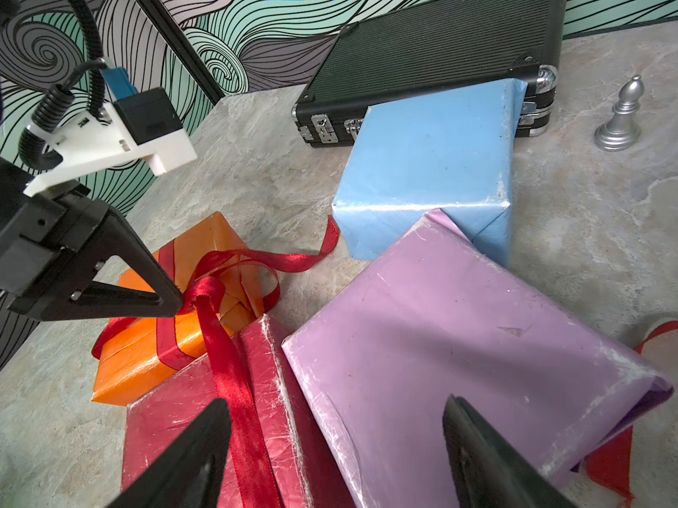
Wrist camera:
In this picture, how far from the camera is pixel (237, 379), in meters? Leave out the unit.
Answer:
0.185
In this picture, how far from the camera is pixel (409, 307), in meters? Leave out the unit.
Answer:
0.177
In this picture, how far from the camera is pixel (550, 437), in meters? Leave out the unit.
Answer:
0.126
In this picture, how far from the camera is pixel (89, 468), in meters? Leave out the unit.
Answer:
0.291
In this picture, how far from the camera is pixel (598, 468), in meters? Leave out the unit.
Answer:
0.169
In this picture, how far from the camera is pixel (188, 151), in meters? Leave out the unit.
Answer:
0.190
